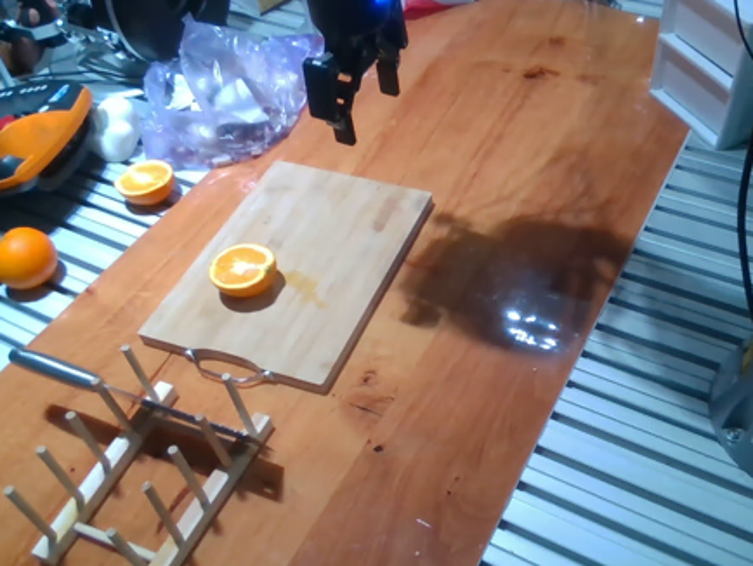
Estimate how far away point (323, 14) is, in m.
0.719
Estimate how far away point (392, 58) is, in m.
0.823
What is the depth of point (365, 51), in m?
0.758
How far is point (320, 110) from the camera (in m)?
0.760
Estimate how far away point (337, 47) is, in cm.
73.8
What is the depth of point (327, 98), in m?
0.742
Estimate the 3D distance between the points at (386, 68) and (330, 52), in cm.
10.7
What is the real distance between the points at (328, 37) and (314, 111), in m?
0.071
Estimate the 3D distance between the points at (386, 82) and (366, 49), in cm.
9.6
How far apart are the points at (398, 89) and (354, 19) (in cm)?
14.3
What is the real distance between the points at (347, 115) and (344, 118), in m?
0.008
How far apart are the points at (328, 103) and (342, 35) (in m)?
0.062
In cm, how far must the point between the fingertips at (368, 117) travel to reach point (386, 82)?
4.6
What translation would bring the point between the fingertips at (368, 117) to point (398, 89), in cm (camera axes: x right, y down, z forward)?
3.0, -3.3, 1.5
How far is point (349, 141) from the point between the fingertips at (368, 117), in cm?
4.9
